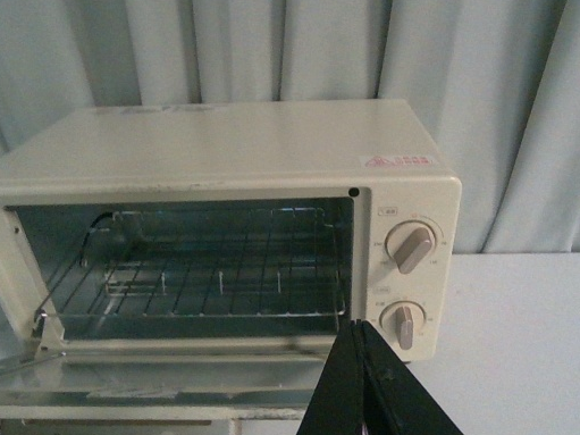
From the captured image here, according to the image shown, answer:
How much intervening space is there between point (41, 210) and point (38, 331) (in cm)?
10.2

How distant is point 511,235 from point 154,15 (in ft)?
1.511

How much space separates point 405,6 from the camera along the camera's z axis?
405mm

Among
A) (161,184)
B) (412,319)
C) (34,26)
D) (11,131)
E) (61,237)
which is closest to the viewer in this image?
(161,184)

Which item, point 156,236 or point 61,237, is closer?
point 61,237

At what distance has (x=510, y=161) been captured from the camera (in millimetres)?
492

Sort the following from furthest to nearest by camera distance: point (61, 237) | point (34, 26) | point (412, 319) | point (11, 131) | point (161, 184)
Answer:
point (11, 131)
point (34, 26)
point (61, 237)
point (412, 319)
point (161, 184)

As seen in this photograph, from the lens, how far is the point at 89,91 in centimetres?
46.9

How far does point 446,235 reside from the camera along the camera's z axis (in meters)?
0.314

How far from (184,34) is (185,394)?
33.7cm

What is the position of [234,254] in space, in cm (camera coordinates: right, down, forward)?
(-6.2, 4.2, 50.5)

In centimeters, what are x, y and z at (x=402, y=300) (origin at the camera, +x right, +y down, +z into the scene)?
(8.6, 6.4, 34.3)

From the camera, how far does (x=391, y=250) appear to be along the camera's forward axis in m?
0.318

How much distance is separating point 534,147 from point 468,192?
8.4 centimetres

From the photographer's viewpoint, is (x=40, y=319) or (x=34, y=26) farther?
(x=34, y=26)

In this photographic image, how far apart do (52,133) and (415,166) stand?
0.314 metres

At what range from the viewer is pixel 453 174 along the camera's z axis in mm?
296

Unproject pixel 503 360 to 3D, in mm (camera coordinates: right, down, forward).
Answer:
(200, 134, 413)

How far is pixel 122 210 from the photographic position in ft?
1.598

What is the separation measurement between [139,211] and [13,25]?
0.672 feet

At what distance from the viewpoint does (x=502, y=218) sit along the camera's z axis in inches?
20.66

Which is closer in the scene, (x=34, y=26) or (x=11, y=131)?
(x=34, y=26)

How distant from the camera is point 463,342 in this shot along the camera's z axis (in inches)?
17.14
